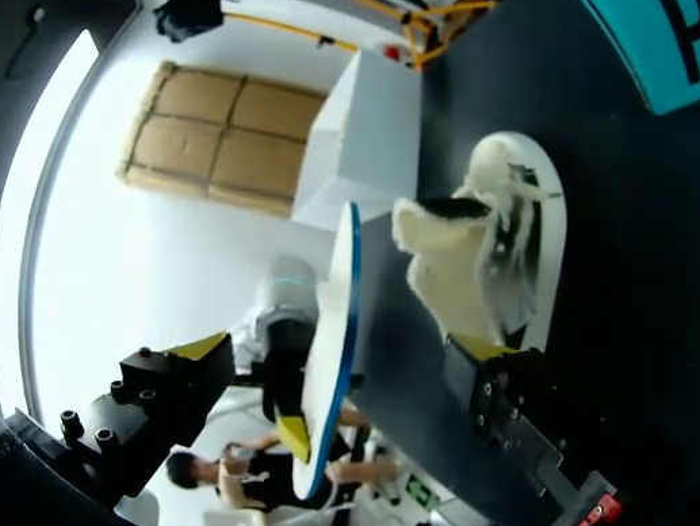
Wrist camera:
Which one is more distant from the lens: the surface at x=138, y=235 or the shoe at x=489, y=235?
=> That's the surface at x=138, y=235.
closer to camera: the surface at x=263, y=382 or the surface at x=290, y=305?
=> That's the surface at x=263, y=382.
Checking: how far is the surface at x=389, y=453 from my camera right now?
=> 141.7 cm.
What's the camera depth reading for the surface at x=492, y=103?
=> Roughly 29.8 cm.
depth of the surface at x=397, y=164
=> The camera is 44.4 cm from the surface at x=397, y=164.
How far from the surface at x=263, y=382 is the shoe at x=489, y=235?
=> Looks like 24.0 cm.
